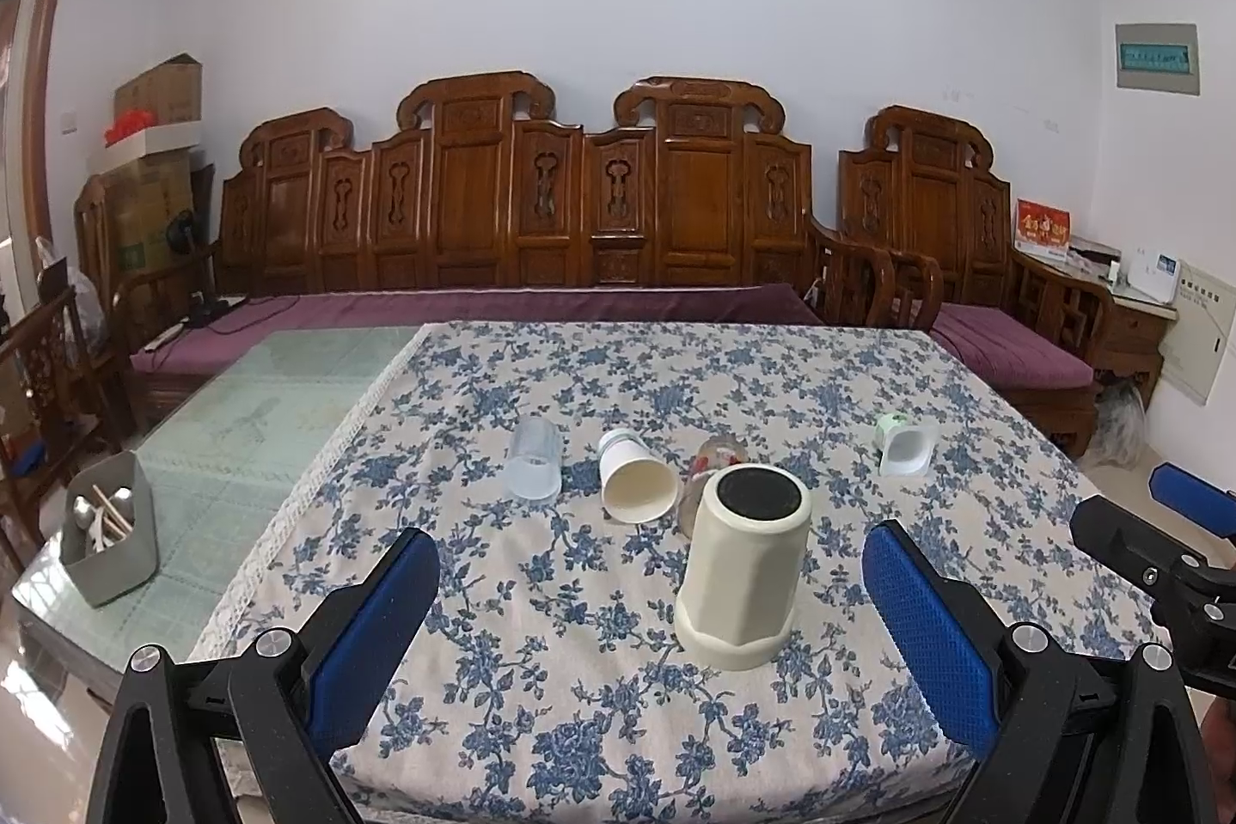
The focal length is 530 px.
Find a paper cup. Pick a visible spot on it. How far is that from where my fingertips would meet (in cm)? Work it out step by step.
Where the fingertips would meet: pixel (651, 517), depth ≈ 13.1 cm
Paper cup: pixel (641, 488), depth ≈ 47.3 cm
Ahead = object depth - fingertip depth = 47.3 - 13.1 = 34.2 cm
Right of the fingertips ≈ -0.9 cm
Down from the fingertips ≈ 6.3 cm
Distance = √(ahead² + right² + down²) = √(34.2² + (-0.9)² + 6.3²) = 34.8 cm
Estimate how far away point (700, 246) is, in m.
1.539
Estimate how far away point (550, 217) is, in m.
1.510
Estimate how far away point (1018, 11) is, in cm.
125.4
